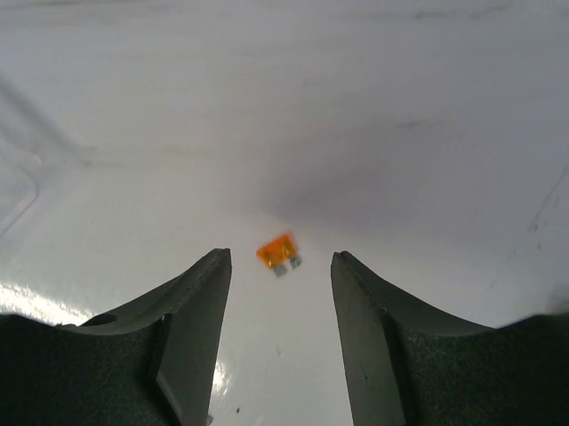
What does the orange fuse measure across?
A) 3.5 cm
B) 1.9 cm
B

